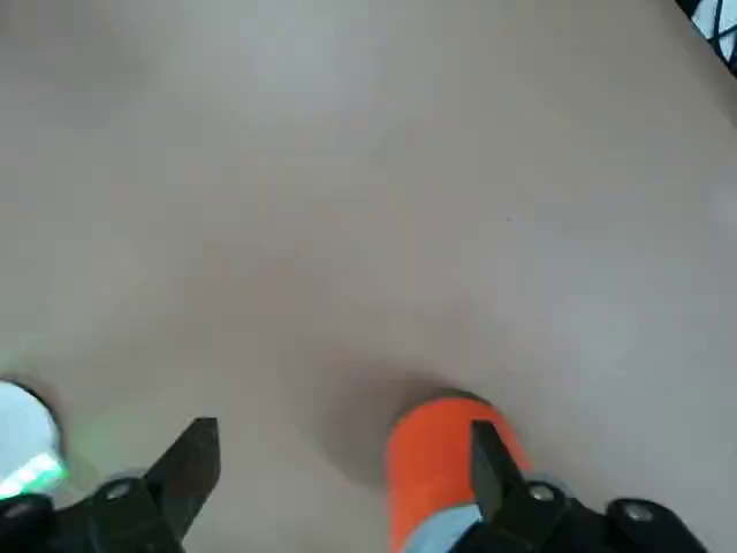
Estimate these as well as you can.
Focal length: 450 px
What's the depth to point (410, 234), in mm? 549 mm.
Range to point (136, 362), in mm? 625 mm.
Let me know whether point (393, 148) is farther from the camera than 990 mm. No.
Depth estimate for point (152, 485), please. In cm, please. 10.6 cm.
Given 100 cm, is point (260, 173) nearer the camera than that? Yes.
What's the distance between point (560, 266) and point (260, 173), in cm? 38.4 cm.
